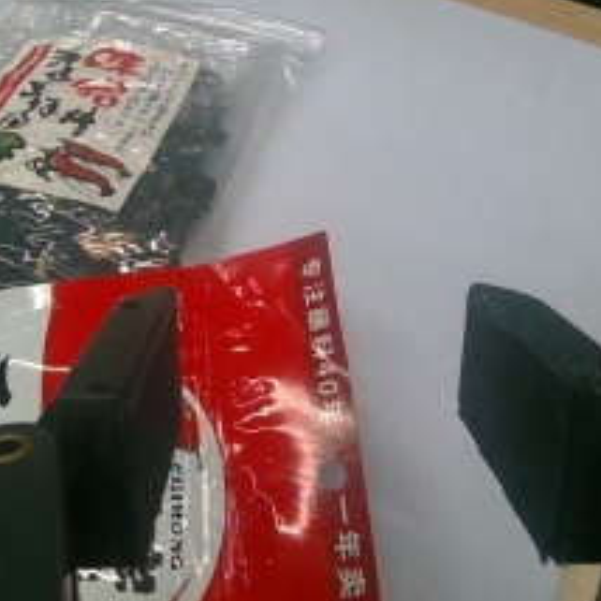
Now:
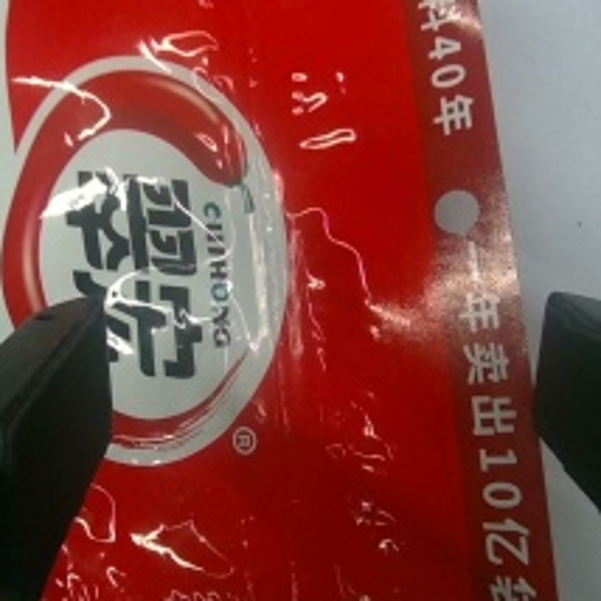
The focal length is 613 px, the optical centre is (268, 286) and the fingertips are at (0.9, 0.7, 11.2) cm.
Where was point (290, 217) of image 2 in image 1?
[228, 475]
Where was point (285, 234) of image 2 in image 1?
[224, 487]
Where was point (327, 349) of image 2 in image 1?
[249, 571]
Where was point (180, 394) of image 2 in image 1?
out of view
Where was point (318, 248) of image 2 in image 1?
[246, 497]
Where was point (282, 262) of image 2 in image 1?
[221, 507]
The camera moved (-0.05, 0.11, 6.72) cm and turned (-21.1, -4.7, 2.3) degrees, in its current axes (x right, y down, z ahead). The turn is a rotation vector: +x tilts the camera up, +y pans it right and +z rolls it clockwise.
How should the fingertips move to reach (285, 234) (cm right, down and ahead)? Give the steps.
In image 1: (224, 487)
Lens distortion: small, but the parallax is too slight for a reliable depth
Depth ≈ 14.0 cm
Right of the camera = (x - centre x) * depth / focal length = (285 - 268) * 14.0 / 613 = 0.4 cm
Down from the camera = (y - centre y) * depth / focal length = (234 - 286) * 14.0 / 613 = -1.2 cm
From the fingertips = (right, down, depth) - fingertips = (0.4, -1.2, 14.0) - (0.9, 0.7, 11.2) = (-0.5, -1.9, 2.8) cm
Between the fingers? no
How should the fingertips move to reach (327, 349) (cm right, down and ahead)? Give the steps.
In image 1: (249, 571)
Lens distortion: small
Without the rotation = (249, 571) rotated by (21.1, 4.7, -2.3) degrees = (305, 327)
Disparity in x = 305 - 327 = -22 px
Pixels from centre = 305 - 268 = 37 px
Depth = (focal length * move right - pixels from centre * move ahead) / disparity = (613 * (-0.05) - 37 * 6.72) / (-22) = (-30.65 - 248.64) / (-22) = -279.29 / (-22) = 12.7 cm
Right of the camera = (x - centre x) * depth / focal length = (327 - 268) * 12.7 / 613 = 1.2 cm
Down from the camera = (y - centre y) * depth / focal length = (349 - 286) * 12.7 / 613 = 1.3 cm
From the fingertips = (right, down, depth) - fingertips = (1.2, 1.3, 12.7) - (0.9, 0.7, 11.2) = (0.3, 0.6, 1.5) cm
Between the fingers? maybe
